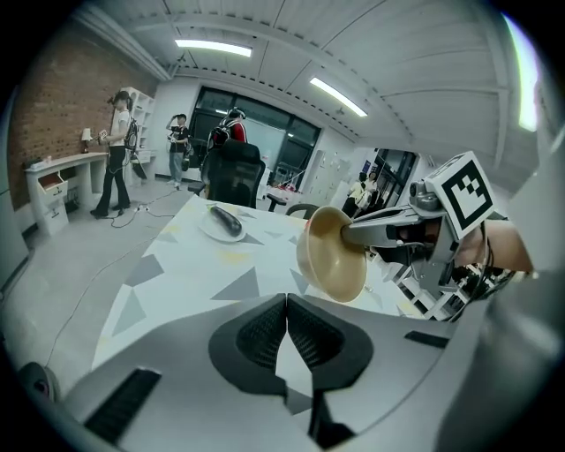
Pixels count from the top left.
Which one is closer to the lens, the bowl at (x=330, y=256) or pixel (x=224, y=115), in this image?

The bowl at (x=330, y=256).

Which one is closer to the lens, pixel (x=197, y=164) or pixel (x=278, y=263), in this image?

Pixel (x=278, y=263).

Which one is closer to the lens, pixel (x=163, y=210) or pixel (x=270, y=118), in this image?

Pixel (x=163, y=210).

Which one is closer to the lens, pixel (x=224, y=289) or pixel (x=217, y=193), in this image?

Pixel (x=224, y=289).

